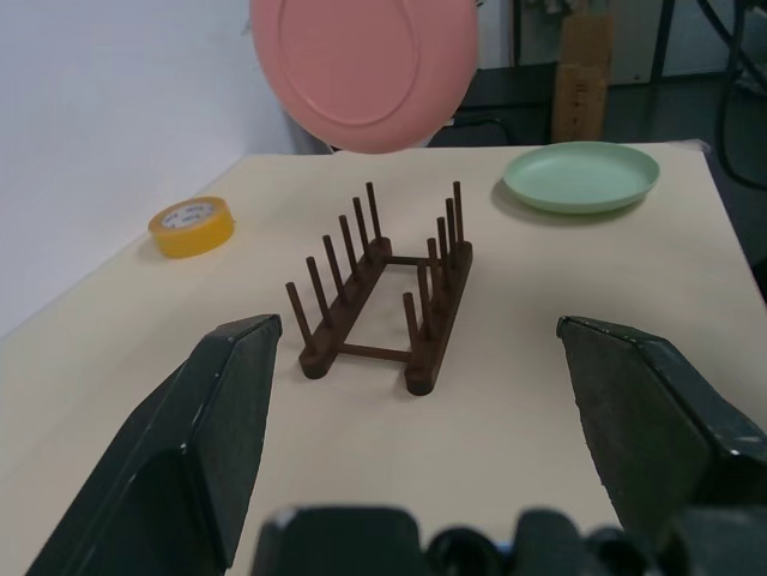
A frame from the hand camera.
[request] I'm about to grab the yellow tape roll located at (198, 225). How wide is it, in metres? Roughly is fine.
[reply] 0.10 m
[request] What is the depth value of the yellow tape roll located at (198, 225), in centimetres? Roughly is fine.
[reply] 61 cm
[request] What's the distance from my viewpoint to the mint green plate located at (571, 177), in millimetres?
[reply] 619 mm
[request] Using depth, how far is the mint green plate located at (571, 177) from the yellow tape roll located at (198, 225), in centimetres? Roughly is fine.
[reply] 49 cm
